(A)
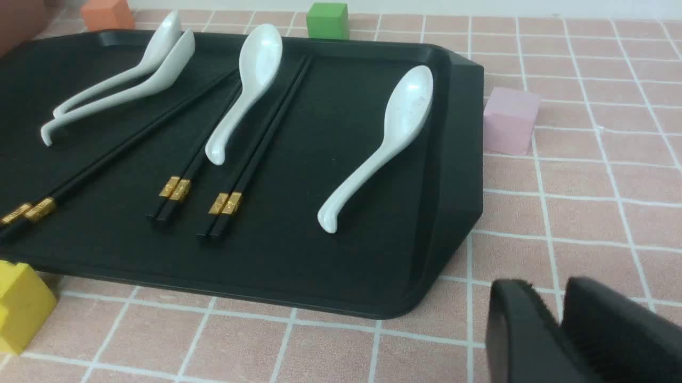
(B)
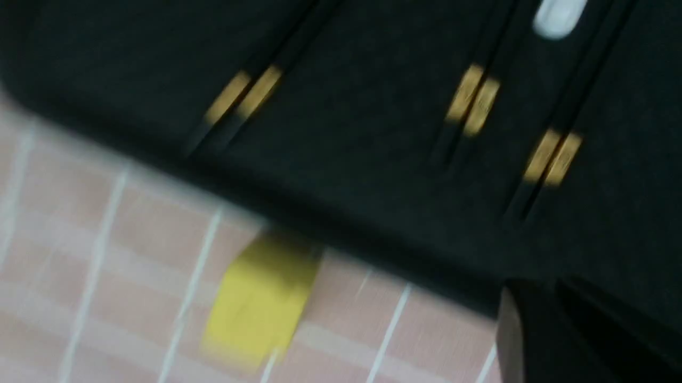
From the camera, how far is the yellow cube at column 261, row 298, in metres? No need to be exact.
Approximately 0.20 m
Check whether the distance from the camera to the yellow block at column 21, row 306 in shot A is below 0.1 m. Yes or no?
No
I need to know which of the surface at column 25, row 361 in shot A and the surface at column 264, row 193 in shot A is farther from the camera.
The surface at column 264, row 193 in shot A
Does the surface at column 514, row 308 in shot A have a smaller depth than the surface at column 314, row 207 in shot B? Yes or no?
Yes
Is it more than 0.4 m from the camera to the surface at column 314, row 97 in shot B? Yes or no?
No
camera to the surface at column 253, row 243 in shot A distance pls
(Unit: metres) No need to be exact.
Approximately 0.31 m
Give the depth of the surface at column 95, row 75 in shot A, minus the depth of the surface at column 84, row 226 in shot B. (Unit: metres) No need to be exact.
0.24 m
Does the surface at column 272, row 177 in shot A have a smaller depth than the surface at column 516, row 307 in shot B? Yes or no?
No
